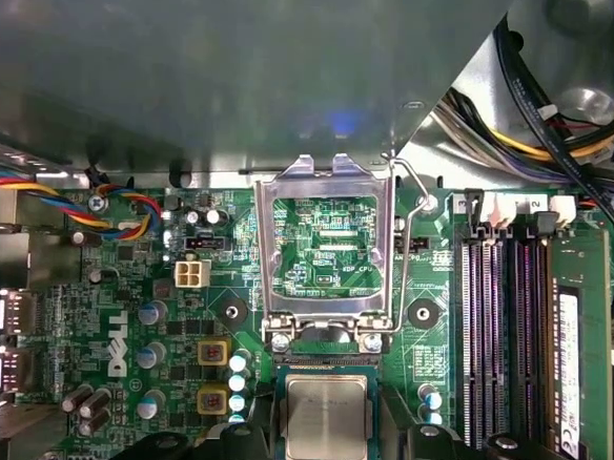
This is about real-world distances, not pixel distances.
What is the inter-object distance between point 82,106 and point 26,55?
2.6cm

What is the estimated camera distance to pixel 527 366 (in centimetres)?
15.5

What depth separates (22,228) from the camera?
0.14 metres

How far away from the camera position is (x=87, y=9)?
0.06 metres

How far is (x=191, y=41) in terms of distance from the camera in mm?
70

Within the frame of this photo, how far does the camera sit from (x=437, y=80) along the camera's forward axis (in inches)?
3.37

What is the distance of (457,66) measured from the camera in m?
0.08

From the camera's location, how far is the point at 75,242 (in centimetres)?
15.8

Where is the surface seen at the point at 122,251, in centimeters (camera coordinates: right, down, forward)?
(-7.5, 0.9, 16.8)

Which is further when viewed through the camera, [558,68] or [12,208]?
[558,68]

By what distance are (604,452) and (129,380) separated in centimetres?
16.6

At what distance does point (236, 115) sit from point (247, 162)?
2.08 inches

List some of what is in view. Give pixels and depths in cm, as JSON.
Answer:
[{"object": "silver socket bracket", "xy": [270, 252], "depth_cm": 16.0}, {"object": "cpu", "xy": [325, 414], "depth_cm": 15.1}, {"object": "motherboard socket", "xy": [326, 361], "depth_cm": 15.6}]

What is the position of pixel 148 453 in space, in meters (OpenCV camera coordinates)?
(-0.037, 0.052, 0.095)

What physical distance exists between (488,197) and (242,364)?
0.11 m

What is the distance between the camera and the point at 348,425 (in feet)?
0.49

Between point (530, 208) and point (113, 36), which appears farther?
point (530, 208)

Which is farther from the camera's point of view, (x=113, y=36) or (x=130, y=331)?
(x=130, y=331)
